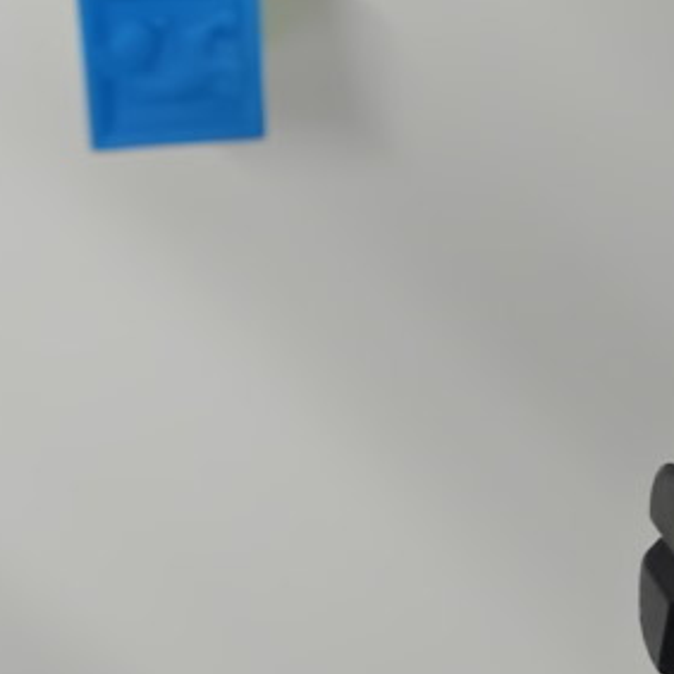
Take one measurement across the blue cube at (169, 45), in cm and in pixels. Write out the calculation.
Physical size ~ 5.2 cm
Endpoints: (85, 51), (259, 39)
Size in pixels = sqrt((259 - 85)**2 + (51 - 39)**2) = 174 px
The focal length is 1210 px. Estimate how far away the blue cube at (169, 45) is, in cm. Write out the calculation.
Depth = focal length * physical size / size in pixels = 1210 * 5.2 / 174 = 36.2 cm
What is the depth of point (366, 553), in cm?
52.4
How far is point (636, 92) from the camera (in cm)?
46.7
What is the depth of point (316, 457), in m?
0.511
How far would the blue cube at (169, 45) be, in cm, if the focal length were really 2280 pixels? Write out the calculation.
Depth = focal length * physical size / size in pixels = 2280 * 5.2 / 174 = 68.1 cm
